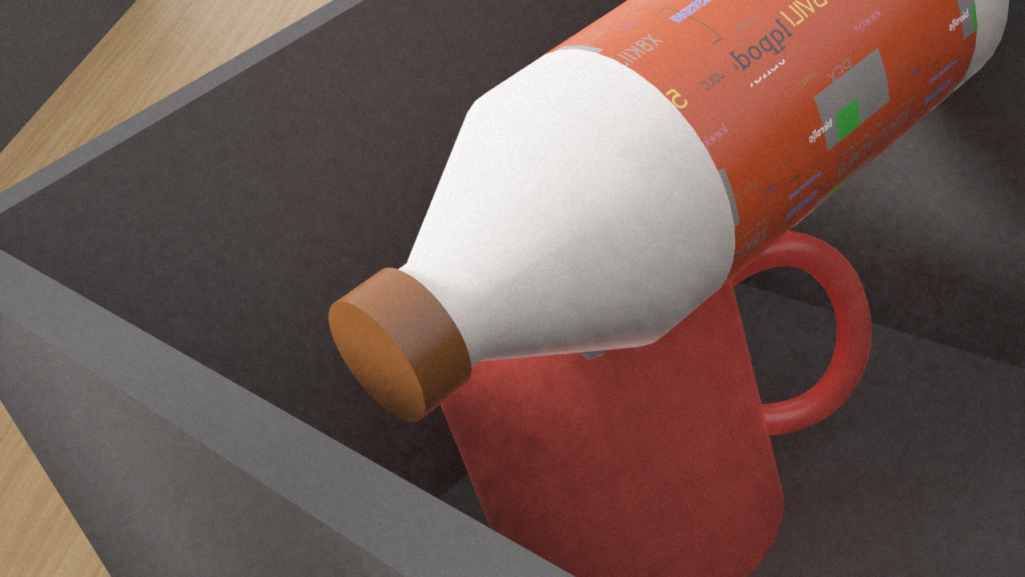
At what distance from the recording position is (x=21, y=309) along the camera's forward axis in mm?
289

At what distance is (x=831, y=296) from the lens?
1.261ft

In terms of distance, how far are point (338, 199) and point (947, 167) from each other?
0.185 m

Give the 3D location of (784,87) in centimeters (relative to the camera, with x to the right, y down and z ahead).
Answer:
(6.0, -4.4, 29.5)

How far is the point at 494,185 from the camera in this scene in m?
0.279

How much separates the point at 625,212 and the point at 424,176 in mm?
160

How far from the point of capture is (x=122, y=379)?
25.2 cm

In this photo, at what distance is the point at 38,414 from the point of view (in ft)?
1.088

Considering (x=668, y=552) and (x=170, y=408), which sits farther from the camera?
(x=668, y=552)

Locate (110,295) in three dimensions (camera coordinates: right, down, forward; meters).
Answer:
(-0.109, 0.002, 0.364)

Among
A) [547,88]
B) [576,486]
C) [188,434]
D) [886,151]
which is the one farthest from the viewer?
[886,151]

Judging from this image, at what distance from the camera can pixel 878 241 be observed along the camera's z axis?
1.469 feet

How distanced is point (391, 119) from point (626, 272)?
0.154 metres

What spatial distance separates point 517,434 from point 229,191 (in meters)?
0.108

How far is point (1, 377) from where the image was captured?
0.342 meters

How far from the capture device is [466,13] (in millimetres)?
420

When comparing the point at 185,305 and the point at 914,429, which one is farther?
the point at 914,429
